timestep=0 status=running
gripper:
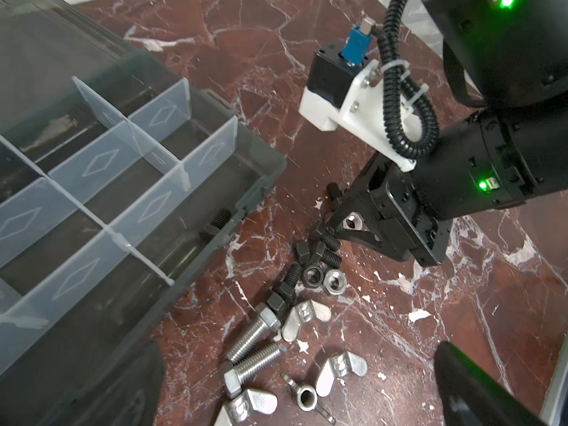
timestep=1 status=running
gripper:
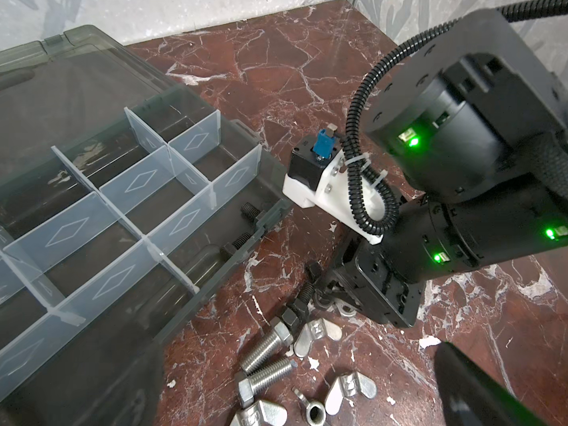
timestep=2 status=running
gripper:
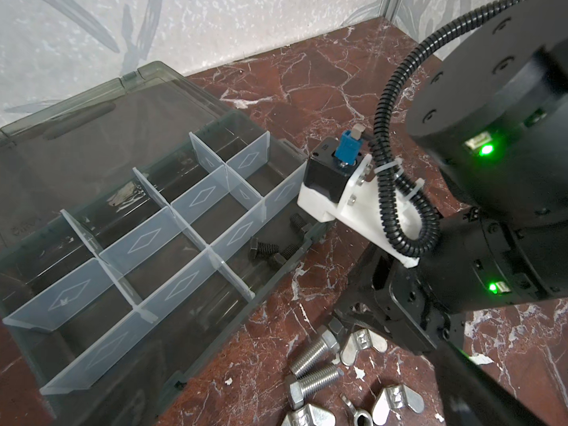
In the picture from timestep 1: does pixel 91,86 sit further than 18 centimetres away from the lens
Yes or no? yes
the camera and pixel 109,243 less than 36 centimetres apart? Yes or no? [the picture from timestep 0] yes
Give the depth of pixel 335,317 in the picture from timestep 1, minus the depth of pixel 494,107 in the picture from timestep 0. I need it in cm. 16.2 centimetres
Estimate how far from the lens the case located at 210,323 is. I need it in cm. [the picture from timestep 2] 28.3 centimetres
